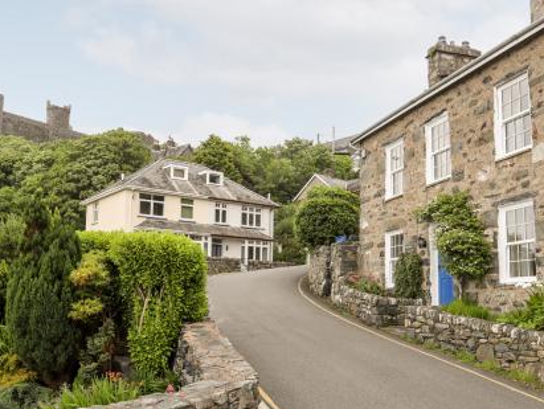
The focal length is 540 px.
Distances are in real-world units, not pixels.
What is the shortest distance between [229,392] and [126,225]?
3131cm

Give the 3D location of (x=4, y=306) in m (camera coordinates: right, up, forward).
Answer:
(-5.55, -2.12, 10.94)

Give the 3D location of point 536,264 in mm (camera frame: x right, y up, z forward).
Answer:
(6126, -1392, 12363)

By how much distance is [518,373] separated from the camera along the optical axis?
378 inches

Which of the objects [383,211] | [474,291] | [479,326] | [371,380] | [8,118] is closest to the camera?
[371,380]

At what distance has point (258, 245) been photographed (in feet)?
143

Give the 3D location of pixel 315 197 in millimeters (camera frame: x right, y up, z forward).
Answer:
(1991, 271, 24546)

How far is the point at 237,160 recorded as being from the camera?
59.7m

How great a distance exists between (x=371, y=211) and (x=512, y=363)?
10.1 m

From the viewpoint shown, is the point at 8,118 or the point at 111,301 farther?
the point at 8,118

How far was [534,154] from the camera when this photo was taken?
41.8 feet

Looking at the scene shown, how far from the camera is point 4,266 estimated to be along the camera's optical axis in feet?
35.3

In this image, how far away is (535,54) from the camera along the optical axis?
42.6ft

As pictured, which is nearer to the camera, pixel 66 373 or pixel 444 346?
pixel 66 373

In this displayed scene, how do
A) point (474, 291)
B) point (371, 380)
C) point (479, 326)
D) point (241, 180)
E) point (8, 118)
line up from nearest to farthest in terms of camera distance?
point (371, 380) < point (479, 326) < point (474, 291) < point (241, 180) < point (8, 118)

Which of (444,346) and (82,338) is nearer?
(82,338)

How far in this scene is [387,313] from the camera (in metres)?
15.0

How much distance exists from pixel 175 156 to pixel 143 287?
176 feet

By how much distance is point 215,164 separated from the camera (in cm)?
5711

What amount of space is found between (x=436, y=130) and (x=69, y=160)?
40.3 meters

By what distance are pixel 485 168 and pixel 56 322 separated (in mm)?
11120

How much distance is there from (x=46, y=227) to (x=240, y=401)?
5.44m

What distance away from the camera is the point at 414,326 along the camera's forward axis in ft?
43.2
